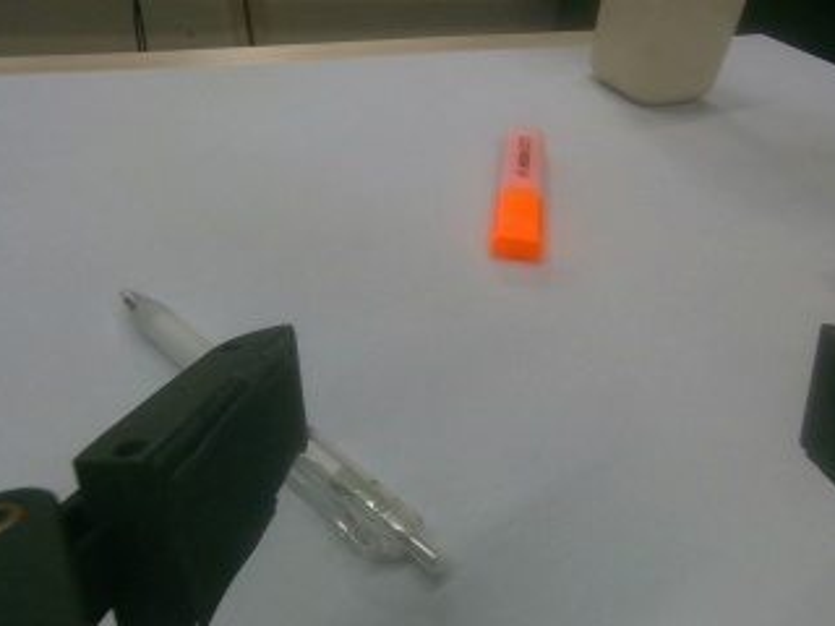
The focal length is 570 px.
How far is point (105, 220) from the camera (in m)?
0.240
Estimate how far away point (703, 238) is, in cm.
29.1
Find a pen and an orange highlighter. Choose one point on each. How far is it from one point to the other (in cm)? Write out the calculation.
Pen: pixel (366, 512), depth ≈ 15.7 cm
Orange highlighter: pixel (520, 202), depth ≈ 26.8 cm
Offset in the image plane ≈ 11.8 cm
Depth offset = 26.8 - 15.7 = 11.1 cm
Distance = √(offset in the image plane² + depth offset²) = √(11.8² + 11.1²) = 16.2 cm
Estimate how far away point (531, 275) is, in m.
0.250
